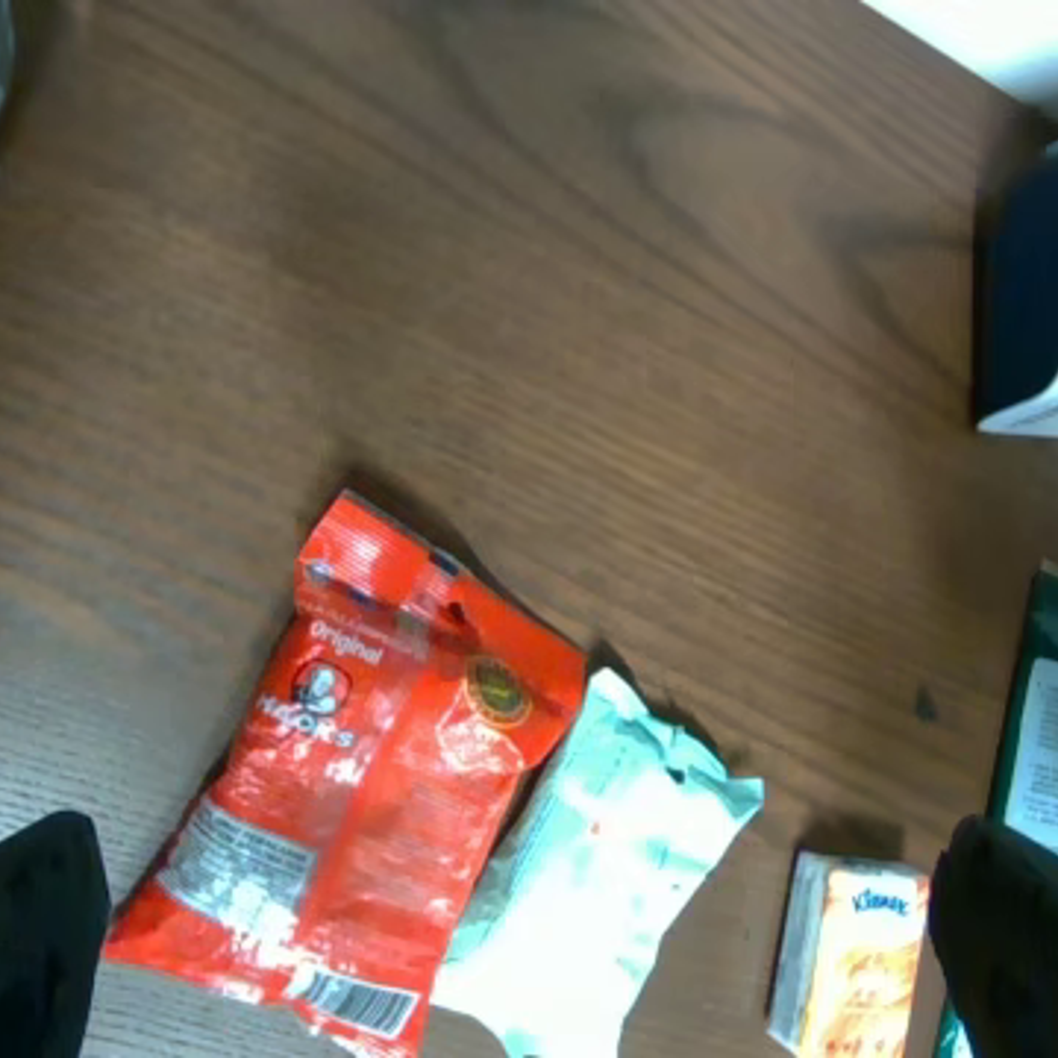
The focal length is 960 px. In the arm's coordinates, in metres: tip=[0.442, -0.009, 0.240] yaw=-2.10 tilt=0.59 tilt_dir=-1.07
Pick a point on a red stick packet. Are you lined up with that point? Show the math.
Red stick packet: pixel (418, 700)
Spot straight below the gripper: (277, 661)
Offset right in the image: about 0.044 m
Offset up in the image: about -0.012 m
Image right, in the arm's axes = (cos(yaw), sin(yaw)) = (cos(-2.10), sin(-2.10)) = (-0.505, -0.863)
Image up, in the arm's axes = (-sin(yaw), cos(yaw)) = (0.863, -0.505)
Move = offset right * image right + offset up * image up = 0.044 * (-0.505, -0.863) + (-0.012) * (0.863, -0.505) = (-0.033, -0.032) m
Target = tip + move = (0.442, -0.009) + (-0.033, -0.032) = (0.409, -0.041) m
Distance to move = sqrt((-0.033)^2 + (-0.032)^2) = 0.046 m
Lined up (within 0.02 m)? 0.046 >= 0.02, so no
